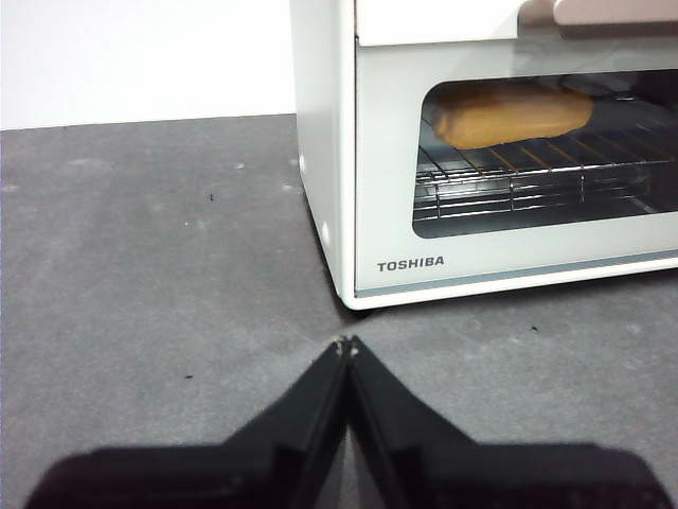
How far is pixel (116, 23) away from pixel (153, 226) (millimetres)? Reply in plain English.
The distance from pixel (116, 23) to pixel (153, 226) is 354 millimetres.
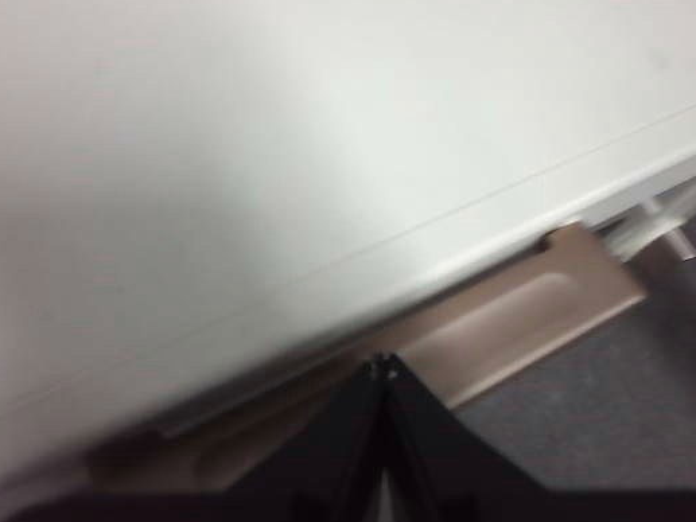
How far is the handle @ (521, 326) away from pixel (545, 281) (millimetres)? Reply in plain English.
The distance from the handle @ (521, 326) to pixel (545, 281) is 15 millimetres.
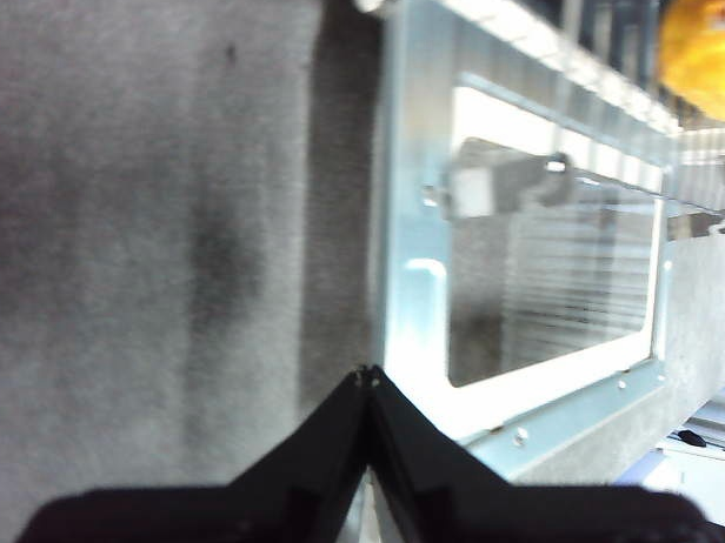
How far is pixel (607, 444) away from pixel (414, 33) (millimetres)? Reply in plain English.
The distance from pixel (607, 444) to pixel (414, 33) is 335 millimetres.
